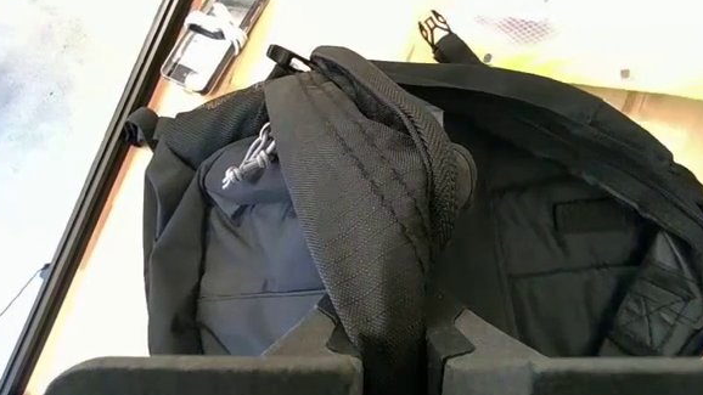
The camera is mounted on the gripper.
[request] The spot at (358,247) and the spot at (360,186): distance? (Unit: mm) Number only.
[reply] 16
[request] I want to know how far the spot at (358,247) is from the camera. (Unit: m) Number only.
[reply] 0.086
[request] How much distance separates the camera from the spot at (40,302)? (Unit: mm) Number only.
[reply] 454
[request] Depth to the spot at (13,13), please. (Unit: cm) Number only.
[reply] 175.4
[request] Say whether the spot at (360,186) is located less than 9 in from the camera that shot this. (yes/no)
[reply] yes
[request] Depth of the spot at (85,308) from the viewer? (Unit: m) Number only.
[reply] 0.457
